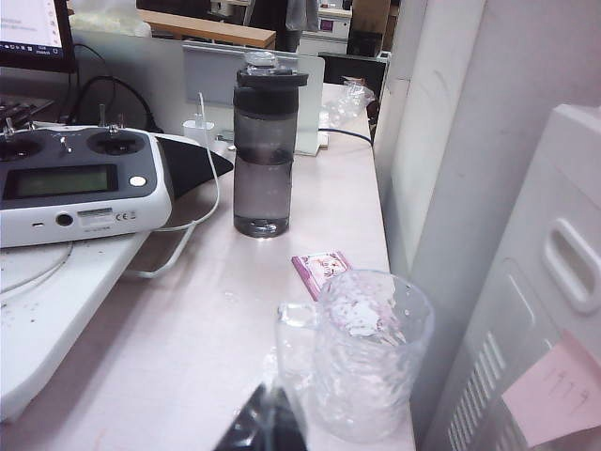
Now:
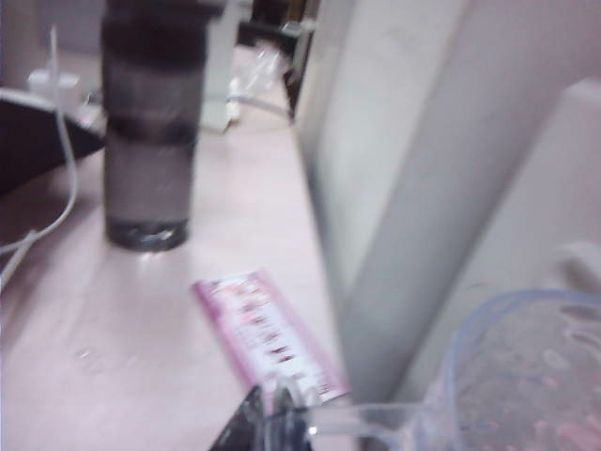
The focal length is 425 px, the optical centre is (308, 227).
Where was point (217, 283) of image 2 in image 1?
[308, 257]
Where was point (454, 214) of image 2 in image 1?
[483, 205]
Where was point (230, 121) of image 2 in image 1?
[320, 146]
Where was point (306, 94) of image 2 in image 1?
[381, 121]
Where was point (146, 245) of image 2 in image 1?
[260, 233]
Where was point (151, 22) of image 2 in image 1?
[265, 89]
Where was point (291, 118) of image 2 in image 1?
[371, 140]
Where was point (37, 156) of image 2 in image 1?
[196, 175]
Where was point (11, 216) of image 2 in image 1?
[179, 215]
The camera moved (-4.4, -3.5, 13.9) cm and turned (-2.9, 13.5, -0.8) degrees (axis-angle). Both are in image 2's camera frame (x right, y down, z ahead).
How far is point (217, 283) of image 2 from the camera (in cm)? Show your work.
In image 1: (308, 257)
Lens distortion: small
With the camera's turn undone = (308, 257) rotated by (2.9, -13.5, 0.8) degrees = (206, 235)
Shift in y = 235 - 283 = -48 px
Pixels from centre = 235 - 227 = 8 px
Depth = (focal length * move down - pixels from centre * move ahead) / shift = (425 * (-3.5) - 8 * 13.9) / (-48) = (-1487.5 - 111.2) / (-48) = -1598.7 / (-48) = 33.3 cm
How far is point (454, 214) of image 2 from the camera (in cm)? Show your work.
In image 1: (483, 205)
Lens distortion: small
With the camera's turn undone = (483, 205) rotated by (2.9, -13.5, 0.8) degrees = (375, 187)
Shift in x = 375 - 454 = -79 px
Pixels from centre = 375 - 308 = 67 px
Depth = (focal length * move right - pixels from centre * move ahead) / shift = (425 * (-4.4) - 67 * 13.9) / (-79) = (-1870 - 931.3) / (-79) = -2801.3 / (-79) = 35.5 cm
